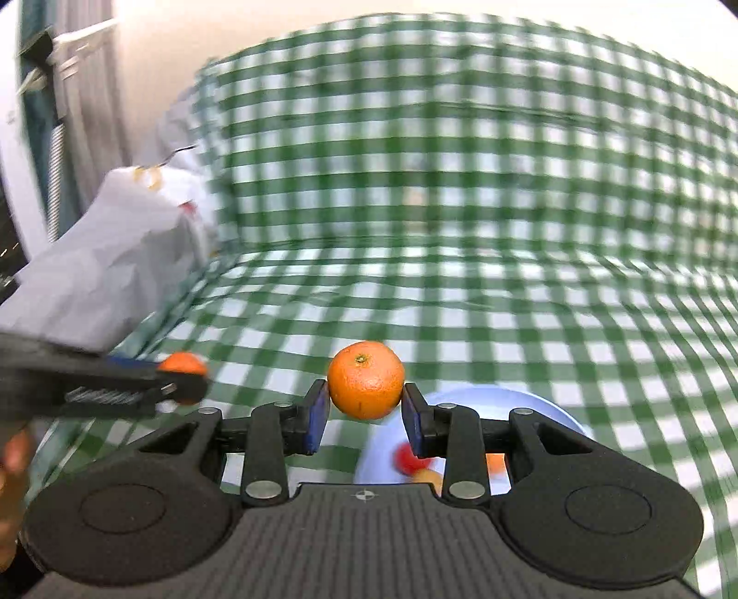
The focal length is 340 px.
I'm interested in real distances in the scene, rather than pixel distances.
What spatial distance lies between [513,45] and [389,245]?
0.430m

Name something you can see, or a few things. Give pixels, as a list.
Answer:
- plate (530,400)

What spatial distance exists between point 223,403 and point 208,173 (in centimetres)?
42.6

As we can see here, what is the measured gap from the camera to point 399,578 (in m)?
0.037

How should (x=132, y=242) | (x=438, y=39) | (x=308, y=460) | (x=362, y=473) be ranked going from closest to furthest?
1. (x=362, y=473)
2. (x=308, y=460)
3. (x=132, y=242)
4. (x=438, y=39)

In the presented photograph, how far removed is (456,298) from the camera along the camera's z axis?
0.459 meters

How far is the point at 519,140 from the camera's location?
481mm

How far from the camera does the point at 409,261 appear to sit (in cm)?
54.3

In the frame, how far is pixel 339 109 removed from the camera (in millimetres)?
511

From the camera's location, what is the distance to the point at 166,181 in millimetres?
550

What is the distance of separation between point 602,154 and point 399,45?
39.2 cm

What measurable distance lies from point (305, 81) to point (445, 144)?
0.884 ft

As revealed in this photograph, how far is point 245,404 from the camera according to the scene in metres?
0.338

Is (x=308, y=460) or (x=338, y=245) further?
(x=338, y=245)

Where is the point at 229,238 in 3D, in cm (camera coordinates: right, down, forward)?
(-24.5, -12.4, 57.5)

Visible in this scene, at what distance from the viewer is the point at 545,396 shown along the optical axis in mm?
311

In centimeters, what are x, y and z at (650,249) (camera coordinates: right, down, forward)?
(53.6, -11.0, 47.9)

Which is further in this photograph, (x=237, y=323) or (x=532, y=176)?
(x=532, y=176)
